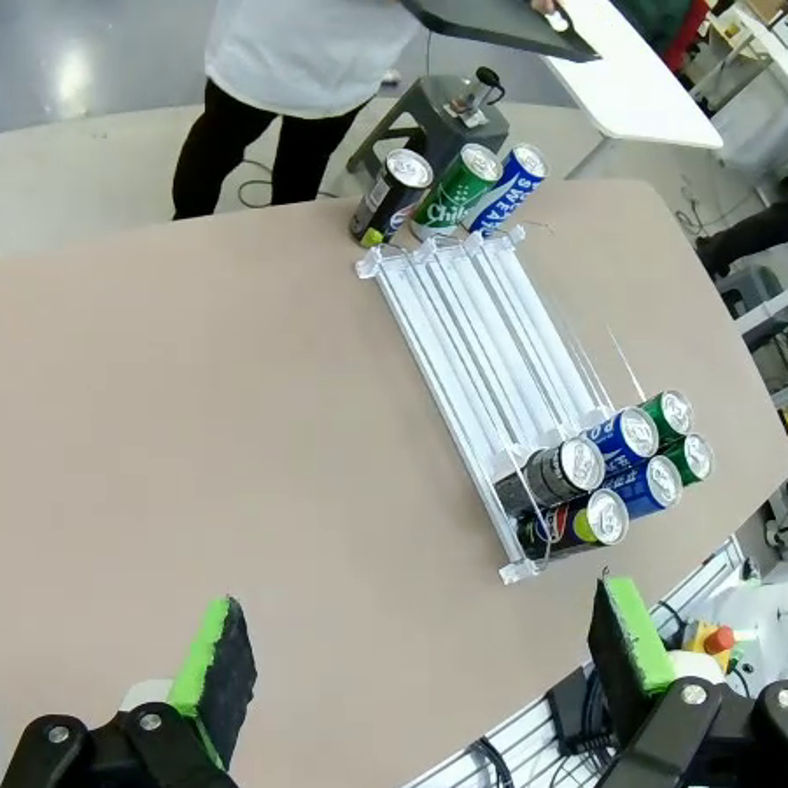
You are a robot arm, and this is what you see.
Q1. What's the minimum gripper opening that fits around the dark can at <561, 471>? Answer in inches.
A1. approximately 2.1 in

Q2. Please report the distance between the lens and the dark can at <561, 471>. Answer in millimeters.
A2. approximately 548 mm

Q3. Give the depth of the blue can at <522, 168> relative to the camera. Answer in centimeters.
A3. approximately 68.3 cm

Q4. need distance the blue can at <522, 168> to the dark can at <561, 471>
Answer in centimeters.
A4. approximately 36.5 cm

